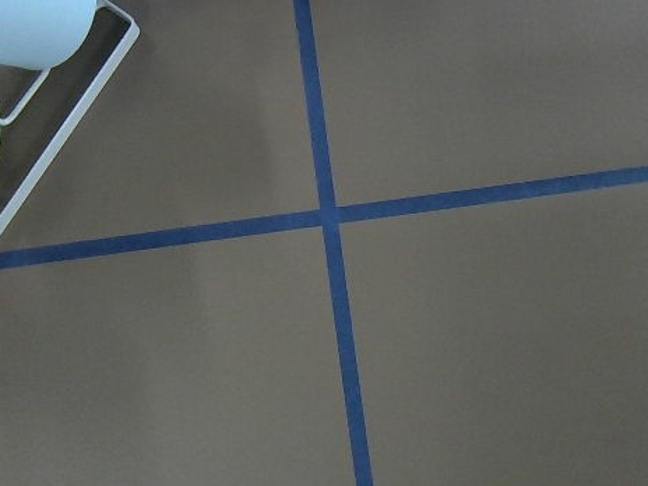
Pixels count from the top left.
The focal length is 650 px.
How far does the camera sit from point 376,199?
38.5 centimetres.
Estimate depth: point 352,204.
38.4 centimetres.
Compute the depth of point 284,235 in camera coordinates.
38.1 centimetres.
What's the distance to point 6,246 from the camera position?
37.3 centimetres.
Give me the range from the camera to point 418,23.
39.0 centimetres.
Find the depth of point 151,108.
37.9 centimetres.
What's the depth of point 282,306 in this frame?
38.0 centimetres.
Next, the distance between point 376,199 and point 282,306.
8.4 centimetres.
